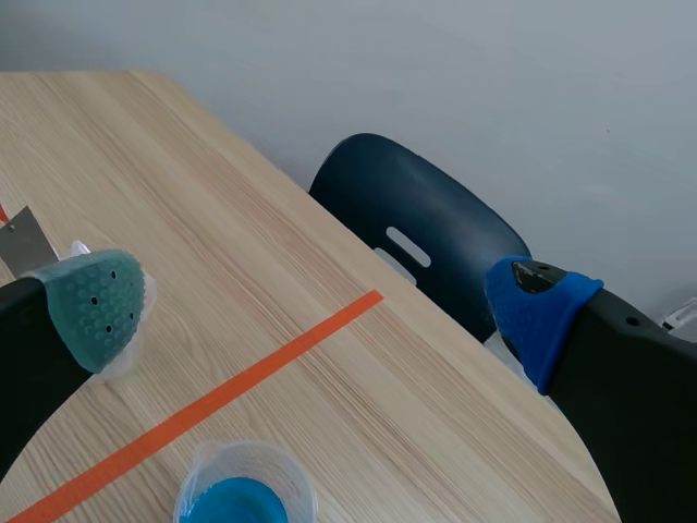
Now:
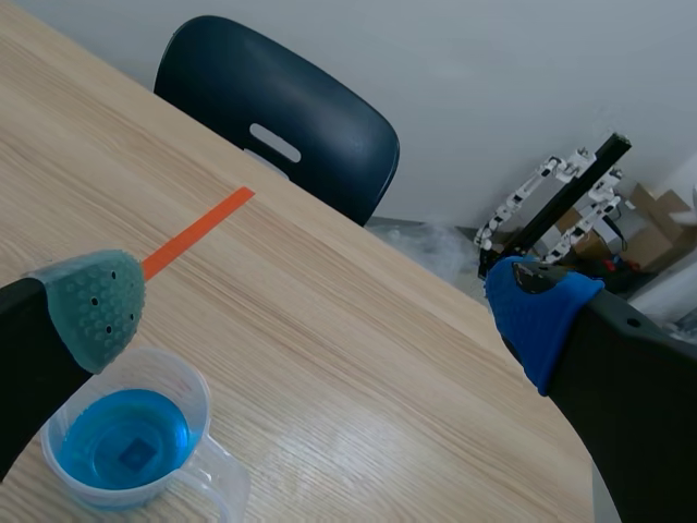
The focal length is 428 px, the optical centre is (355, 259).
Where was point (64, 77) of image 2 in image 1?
[245, 180]
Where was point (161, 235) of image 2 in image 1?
[296, 328]
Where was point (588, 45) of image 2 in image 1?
out of view
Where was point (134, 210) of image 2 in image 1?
[278, 301]
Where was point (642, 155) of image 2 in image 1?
out of view
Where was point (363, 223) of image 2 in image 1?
[484, 341]
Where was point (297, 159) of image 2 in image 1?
[427, 264]
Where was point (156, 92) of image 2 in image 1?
[310, 193]
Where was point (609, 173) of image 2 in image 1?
out of view
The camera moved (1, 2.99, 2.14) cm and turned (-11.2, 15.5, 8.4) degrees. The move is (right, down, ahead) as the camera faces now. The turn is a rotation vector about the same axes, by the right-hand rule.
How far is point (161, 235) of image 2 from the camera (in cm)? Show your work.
Match in image 1: (296, 328)
Lens distortion: small
Without the rotation = (296, 328) rotated by (11.2, -15.5, -8.4) degrees = (178, 263)
Shift in y = 263 - 235 = 28 px
Pixels from centre = 263 - 259 = 4 px
Depth = (focal length * move down - pixels from centre * move ahead) / shift = (428 * 2.99 - 4 * 2.14) / 28 = (1279.72 - 8.56) / 28 = 1271.16 / 28 = 45.4 cm
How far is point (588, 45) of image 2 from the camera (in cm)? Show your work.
Match in image 1: out of view, so can't triangulate
Depth: about 132.4 cm
